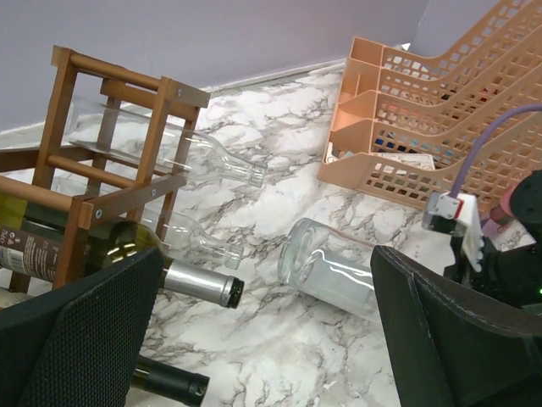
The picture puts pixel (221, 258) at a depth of 51.3 centimetres.
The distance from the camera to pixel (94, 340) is 9.5 centimetres.
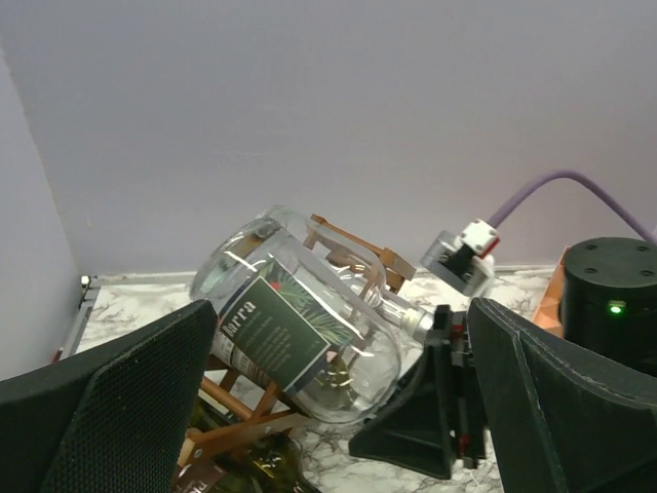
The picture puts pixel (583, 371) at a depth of 8.2 centimetres.
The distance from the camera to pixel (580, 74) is 71.1 centimetres.
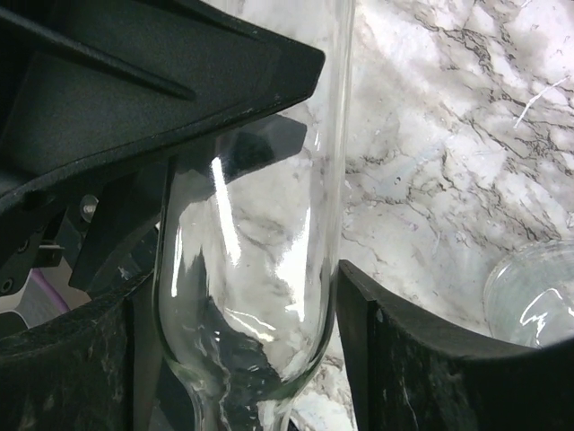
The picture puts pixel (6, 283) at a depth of 13.1 centimetres.
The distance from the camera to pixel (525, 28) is 26.6 centimetres.
